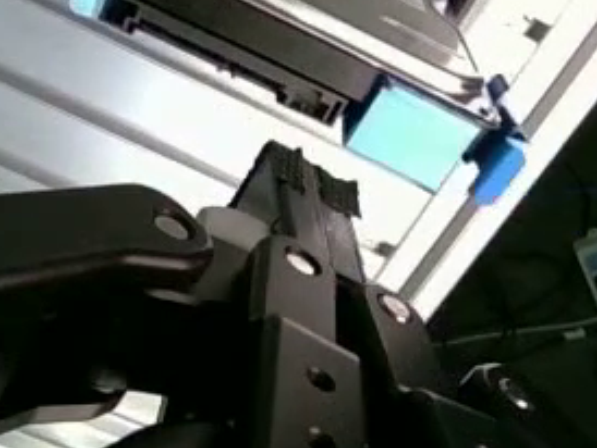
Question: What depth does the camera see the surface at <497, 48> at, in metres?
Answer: 0.364 metres

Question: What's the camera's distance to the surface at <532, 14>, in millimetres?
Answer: 357 millimetres

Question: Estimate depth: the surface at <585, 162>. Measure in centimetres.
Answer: 130.0 centimetres

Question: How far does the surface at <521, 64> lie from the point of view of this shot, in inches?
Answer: 14.5 inches

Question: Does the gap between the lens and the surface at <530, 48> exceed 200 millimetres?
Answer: yes

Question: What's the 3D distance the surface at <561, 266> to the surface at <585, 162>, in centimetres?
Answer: 18.1 centimetres

